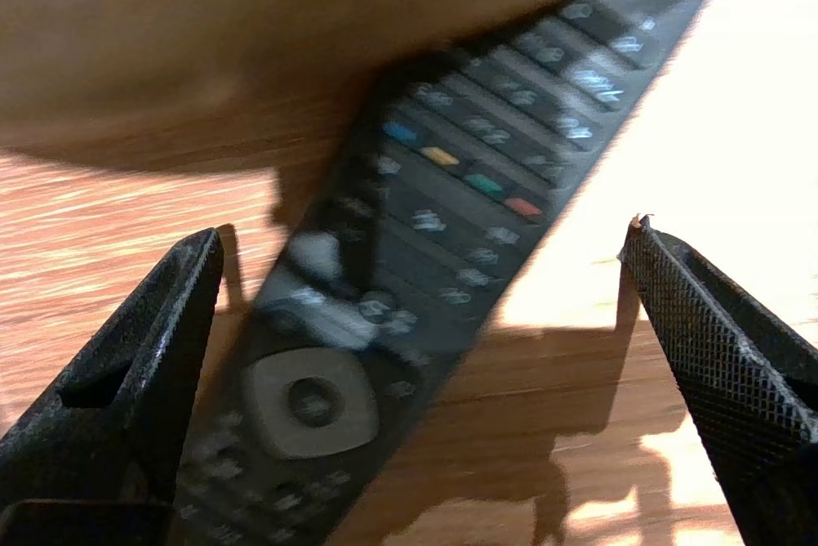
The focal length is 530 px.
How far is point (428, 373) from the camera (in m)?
0.118
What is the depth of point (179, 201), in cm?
12.9
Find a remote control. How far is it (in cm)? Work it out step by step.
Pixel: (373, 268)
Opposite edges: (332, 170), (505, 288)
Size in pixels = sqrt((505 - 332)^2 + (288 - 170)^2) = 209 px
Real size: about 4.5 cm
Distance = focal length * real size / size in pixels = 530 * 4.5 / 209 = 11.4 cm
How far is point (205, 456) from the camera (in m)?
0.127
